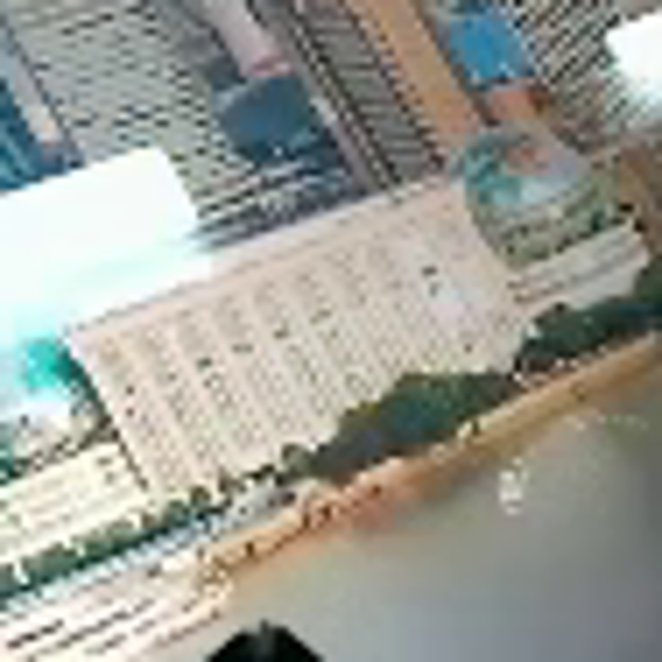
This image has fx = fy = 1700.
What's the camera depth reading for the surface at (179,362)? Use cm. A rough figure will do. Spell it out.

fifty-eight centimetres

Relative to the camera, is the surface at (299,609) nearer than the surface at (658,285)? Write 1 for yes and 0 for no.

1

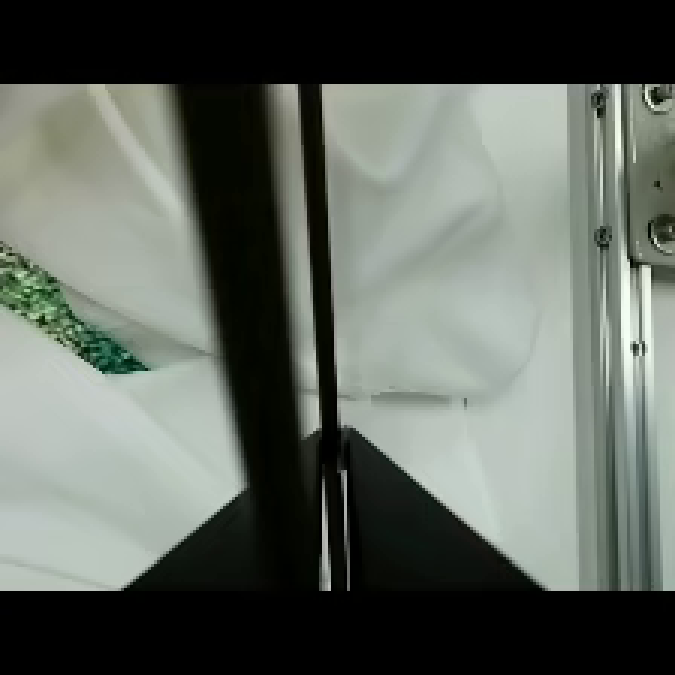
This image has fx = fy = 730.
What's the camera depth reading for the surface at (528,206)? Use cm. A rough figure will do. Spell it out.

thirty-four centimetres

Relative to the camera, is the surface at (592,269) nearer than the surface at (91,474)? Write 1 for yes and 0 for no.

0

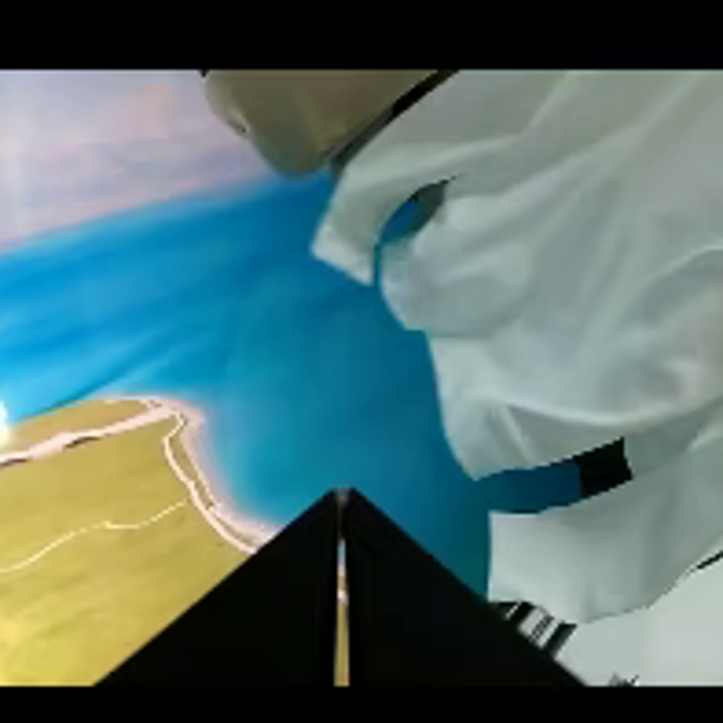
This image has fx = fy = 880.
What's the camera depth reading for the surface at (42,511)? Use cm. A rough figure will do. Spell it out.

sixty-one centimetres

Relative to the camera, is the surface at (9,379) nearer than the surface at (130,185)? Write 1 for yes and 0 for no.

1

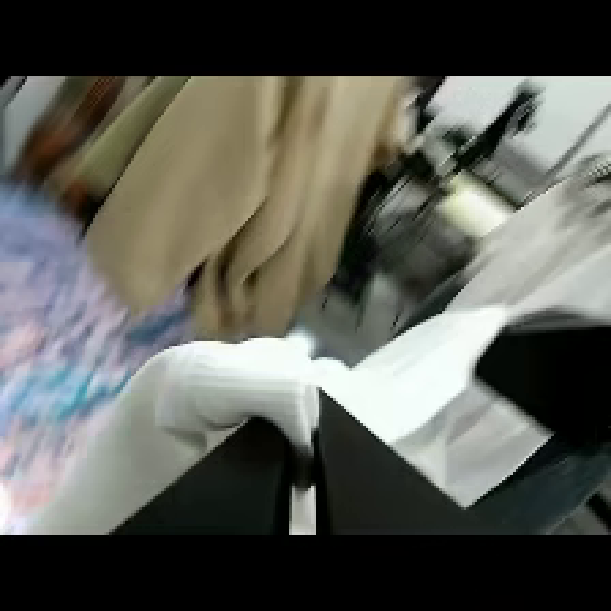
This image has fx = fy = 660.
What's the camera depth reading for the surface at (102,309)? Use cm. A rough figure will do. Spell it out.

ninety-two centimetres

